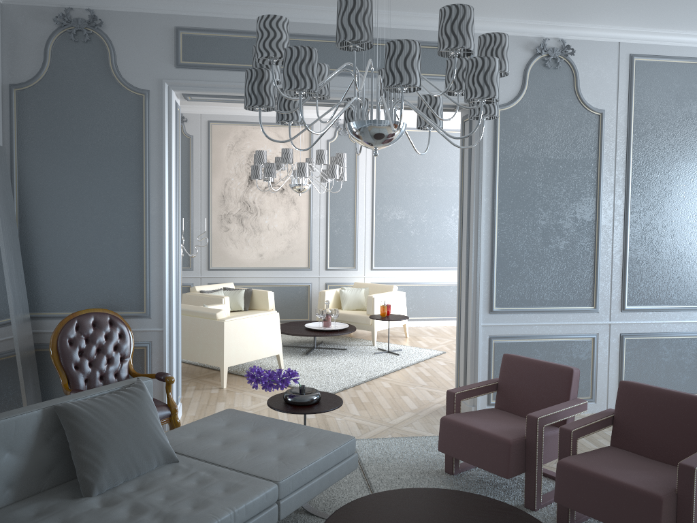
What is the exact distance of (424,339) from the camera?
278 inches

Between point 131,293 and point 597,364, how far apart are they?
328 cm

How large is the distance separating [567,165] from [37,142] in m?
3.50

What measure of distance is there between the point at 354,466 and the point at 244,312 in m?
4.23

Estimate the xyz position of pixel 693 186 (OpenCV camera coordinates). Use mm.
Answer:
(2527, -473, 4415)

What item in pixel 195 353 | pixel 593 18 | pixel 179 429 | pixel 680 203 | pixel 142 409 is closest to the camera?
pixel 142 409

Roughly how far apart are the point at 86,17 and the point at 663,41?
3917 millimetres

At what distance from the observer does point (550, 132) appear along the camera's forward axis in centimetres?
423

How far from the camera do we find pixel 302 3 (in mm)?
3807

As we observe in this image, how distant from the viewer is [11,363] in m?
3.37

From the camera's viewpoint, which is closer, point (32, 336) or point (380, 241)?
point (32, 336)

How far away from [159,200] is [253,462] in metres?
1.97

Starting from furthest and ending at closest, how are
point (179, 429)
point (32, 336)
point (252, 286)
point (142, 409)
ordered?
point (252, 286) > point (32, 336) > point (179, 429) > point (142, 409)

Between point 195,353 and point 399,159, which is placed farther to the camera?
point 399,159

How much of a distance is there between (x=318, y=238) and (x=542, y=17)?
4255 mm

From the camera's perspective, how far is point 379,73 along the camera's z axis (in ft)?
8.92

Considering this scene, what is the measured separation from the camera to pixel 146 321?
12.7 feet

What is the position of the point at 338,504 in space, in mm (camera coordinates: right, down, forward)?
(-48, 1221, 2910)

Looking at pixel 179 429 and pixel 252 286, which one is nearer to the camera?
pixel 179 429

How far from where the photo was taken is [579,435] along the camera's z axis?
8.89 ft

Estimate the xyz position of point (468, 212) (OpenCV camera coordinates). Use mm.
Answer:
(847, -269, 4256)

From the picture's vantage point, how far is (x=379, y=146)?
7.54 feet

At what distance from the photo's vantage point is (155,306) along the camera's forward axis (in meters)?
3.87
